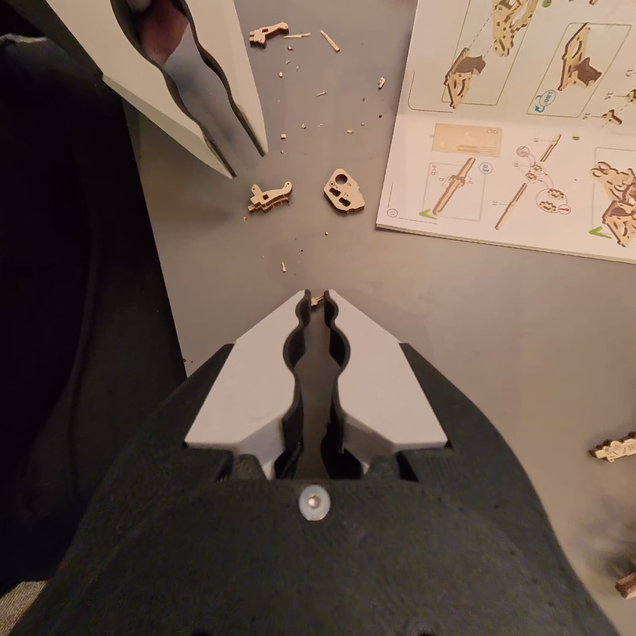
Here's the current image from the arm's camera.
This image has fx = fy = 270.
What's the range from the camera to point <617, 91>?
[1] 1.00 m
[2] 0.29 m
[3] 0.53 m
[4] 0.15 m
[4] 0.15 m
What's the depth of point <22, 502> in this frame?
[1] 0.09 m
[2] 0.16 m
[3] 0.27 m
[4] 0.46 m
[2] 0.16 m
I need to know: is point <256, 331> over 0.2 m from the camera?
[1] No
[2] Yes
[1] No
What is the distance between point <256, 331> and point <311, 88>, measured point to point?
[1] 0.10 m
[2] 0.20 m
[2] 0.20 m
